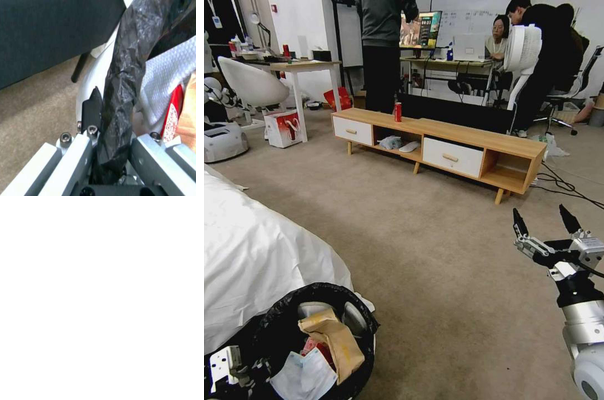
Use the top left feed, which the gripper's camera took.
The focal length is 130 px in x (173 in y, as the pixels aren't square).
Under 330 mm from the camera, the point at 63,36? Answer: Yep.
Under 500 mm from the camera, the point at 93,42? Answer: Yep.
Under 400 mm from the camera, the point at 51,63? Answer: Yep.
